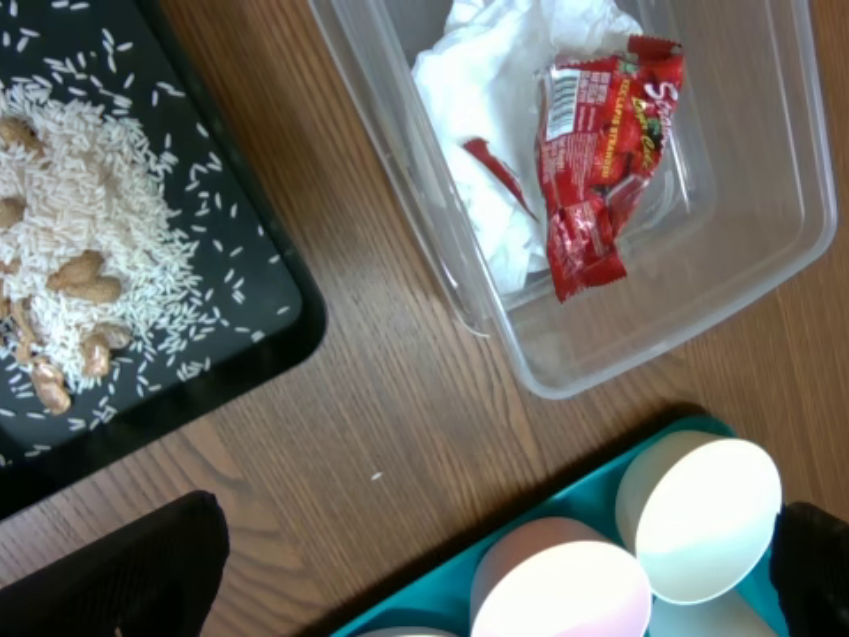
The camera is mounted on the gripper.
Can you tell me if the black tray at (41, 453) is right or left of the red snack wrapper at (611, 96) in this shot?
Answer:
Left.
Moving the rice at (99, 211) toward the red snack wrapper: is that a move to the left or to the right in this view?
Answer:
Right.
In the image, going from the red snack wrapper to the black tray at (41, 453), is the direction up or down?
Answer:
Down.
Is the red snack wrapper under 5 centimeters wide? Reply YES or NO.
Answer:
NO.
